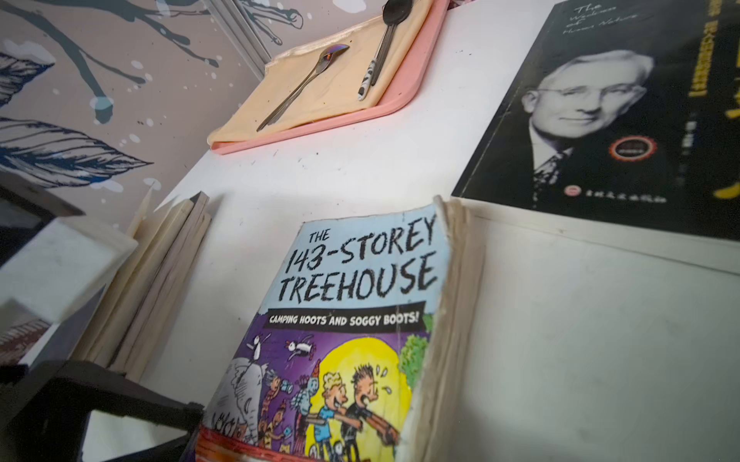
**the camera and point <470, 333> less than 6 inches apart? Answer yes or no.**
yes

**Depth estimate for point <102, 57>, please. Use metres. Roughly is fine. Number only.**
0.43

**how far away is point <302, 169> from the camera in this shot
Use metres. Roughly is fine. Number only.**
0.28

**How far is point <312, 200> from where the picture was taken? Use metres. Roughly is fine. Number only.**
0.24

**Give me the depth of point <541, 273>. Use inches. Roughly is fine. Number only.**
5

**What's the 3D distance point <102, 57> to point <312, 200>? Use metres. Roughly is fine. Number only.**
0.50

